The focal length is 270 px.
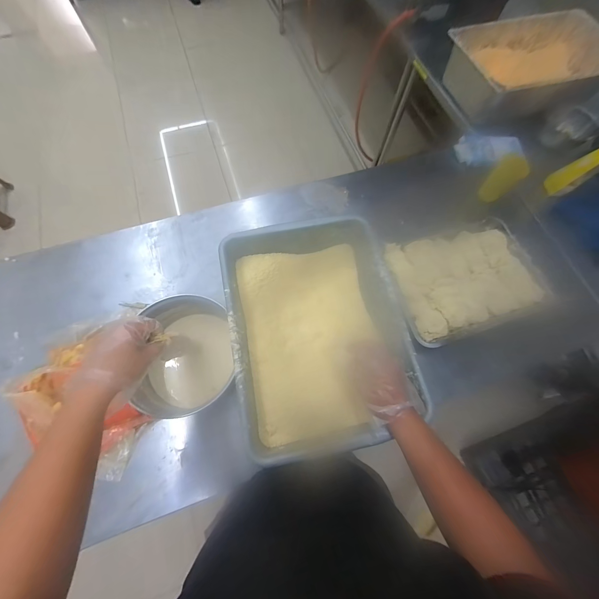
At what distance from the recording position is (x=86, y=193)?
2.019 meters

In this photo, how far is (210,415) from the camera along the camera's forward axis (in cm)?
58.7

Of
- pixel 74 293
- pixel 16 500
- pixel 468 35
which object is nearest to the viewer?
pixel 16 500

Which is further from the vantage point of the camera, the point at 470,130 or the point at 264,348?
the point at 470,130

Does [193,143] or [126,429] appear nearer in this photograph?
[126,429]

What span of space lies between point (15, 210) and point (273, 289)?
7.897 feet

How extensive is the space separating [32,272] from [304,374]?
0.761 meters

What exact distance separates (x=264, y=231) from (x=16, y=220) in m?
2.290

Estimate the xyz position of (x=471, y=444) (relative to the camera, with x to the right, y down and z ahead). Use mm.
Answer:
(871, 733, 1356)

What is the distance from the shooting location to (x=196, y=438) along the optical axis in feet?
1.918

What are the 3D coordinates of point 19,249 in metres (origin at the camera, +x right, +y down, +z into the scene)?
(-1.898, -0.339, 1.811)

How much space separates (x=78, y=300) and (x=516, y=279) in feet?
3.669

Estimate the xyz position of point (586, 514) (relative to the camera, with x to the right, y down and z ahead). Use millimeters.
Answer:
(1236, 926, 1154)

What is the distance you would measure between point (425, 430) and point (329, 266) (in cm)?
41.7

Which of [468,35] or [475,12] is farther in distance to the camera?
[475,12]

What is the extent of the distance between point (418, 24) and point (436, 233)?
1.085 m

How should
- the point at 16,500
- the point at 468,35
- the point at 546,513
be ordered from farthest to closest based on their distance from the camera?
1. the point at 546,513
2. the point at 468,35
3. the point at 16,500

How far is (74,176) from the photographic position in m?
2.145

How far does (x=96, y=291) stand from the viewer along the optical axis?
69.4 cm

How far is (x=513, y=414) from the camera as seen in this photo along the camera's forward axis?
48.89 inches

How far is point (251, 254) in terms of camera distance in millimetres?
640

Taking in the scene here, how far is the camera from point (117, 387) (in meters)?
0.365

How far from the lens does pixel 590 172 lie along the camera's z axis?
73.4 cm
